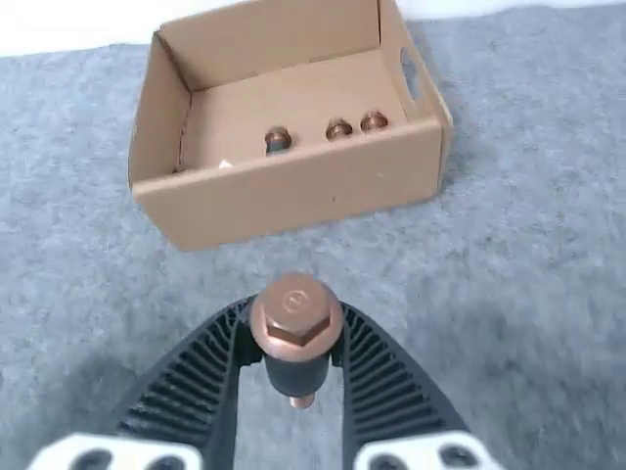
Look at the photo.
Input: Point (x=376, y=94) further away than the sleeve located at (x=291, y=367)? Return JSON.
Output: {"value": true}
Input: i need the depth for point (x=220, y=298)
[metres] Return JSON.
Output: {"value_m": 0.286}
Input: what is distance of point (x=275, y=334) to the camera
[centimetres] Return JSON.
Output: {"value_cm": 10.9}
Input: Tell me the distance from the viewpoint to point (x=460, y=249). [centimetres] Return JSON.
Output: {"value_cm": 27.8}
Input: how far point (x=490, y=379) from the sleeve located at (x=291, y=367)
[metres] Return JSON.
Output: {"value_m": 0.157}
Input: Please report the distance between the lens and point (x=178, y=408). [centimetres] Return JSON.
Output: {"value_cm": 8.5}
